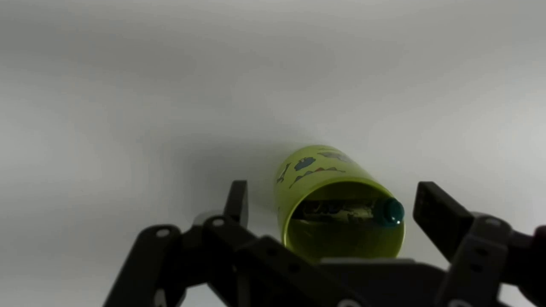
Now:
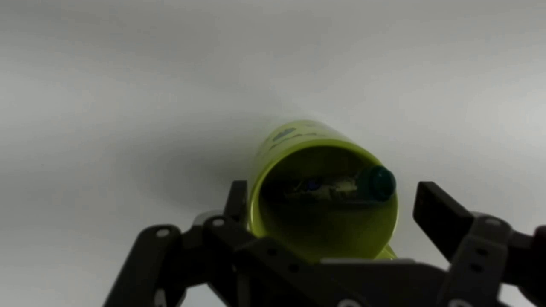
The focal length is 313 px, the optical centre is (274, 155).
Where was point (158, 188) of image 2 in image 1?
[186, 208]
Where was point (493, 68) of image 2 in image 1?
[480, 97]
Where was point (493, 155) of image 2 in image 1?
[480, 171]
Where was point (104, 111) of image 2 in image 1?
[137, 142]
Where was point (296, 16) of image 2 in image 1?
[311, 56]
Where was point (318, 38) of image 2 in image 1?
[330, 74]
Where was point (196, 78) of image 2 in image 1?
[221, 111]
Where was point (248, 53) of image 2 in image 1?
[268, 88]
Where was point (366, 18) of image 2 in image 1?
[371, 57]
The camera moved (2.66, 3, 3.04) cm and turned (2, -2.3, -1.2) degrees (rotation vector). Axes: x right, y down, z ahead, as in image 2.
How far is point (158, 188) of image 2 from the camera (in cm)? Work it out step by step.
Match in image 1: (186, 208)
Lens distortion: small
Without the rotation = (186, 208) rotated by (-2, 2.3, 1.2) degrees = (198, 217)
Disparity in x = 198 − 158 = 40 px
Pixels from centre = 198 − 274 = -76 px
Depth = (focal length × move right − pixels from centre × move ahead) ÷ disparity = (313 × 2.66 − (-76) × 3.04) ÷ 40 = (832.58 − (-231.04)) ÷ 40 = 1063.62 ÷ 40 = 26.6 cm
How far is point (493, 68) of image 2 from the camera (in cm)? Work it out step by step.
Match in image 1: (480, 97)
Lens distortion: small
Without the rotation = (480, 97) rotated by (-2, 2.3, 1.2) degrees = (498, 111)
Disparity in y = 111 − 68 = 43 px
Pixels from centre = 111 − 155 = -44 px
Depth = (focal length × move down − pixels from centre × move ahead) ÷ disparity = (313 × 3 − (-44) × 3.04) ÷ 43 = (939 − (-133.76)) ÷ 43 = 1072.76 ÷ 43 = 24.9 cm
